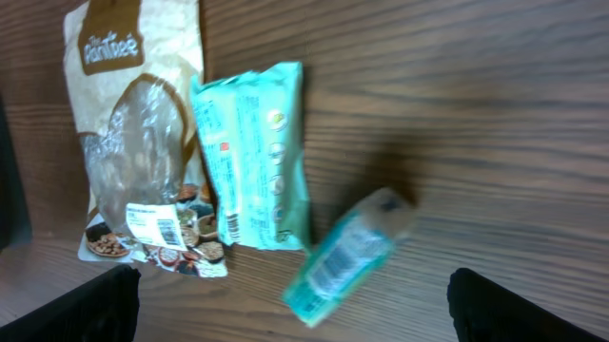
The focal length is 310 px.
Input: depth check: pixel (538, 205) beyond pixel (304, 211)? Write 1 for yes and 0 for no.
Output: 0
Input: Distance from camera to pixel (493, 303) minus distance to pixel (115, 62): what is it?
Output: -15.3 cm
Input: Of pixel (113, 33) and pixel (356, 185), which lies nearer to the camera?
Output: pixel (356, 185)
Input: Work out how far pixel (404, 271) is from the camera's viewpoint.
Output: 18.7 cm
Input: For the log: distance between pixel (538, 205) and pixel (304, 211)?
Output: 12.6 cm
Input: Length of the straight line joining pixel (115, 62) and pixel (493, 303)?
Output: 26.4 cm
